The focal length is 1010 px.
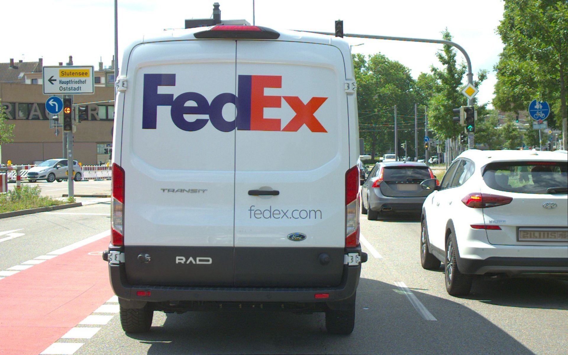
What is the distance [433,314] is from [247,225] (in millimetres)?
3302

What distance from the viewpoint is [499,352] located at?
319 inches

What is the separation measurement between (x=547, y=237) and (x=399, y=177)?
13692 mm

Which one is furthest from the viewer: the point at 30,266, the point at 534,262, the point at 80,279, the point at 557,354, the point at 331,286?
the point at 30,266

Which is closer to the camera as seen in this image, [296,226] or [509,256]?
[296,226]

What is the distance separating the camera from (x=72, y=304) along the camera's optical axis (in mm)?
10459

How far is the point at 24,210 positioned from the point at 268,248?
18299 millimetres

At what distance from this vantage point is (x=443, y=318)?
32.1 feet

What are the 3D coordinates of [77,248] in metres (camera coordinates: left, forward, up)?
(3.34, 16.53, -1.21)

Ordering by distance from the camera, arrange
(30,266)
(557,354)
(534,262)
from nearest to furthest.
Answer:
(557,354), (534,262), (30,266)

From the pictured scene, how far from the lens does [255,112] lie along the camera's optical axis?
25.0 ft

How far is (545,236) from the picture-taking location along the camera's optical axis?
34.3 feet

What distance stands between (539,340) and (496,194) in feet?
7.36

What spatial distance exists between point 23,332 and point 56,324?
0.39 metres

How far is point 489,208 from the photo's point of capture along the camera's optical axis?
34.9 ft

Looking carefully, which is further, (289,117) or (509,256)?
(509,256)

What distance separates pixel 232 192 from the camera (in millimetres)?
7585

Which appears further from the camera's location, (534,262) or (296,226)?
(534,262)

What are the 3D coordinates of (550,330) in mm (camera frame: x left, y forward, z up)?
(-2442, 9205, -1414)

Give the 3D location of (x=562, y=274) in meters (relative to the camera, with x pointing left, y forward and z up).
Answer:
(-2.88, 10.39, -1.02)

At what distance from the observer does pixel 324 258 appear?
7.56m

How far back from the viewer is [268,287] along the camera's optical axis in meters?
7.56

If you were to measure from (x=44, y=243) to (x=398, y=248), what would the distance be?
6.04m
